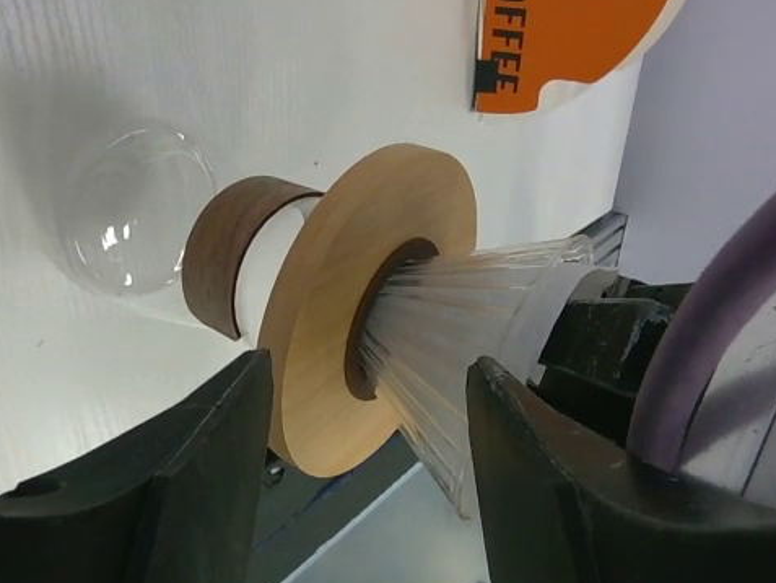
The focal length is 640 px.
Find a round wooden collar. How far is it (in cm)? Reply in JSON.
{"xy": [409, 196], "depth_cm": 20.9}
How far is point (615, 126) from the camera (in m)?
0.75
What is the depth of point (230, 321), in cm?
23.8
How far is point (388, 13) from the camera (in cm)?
38.7
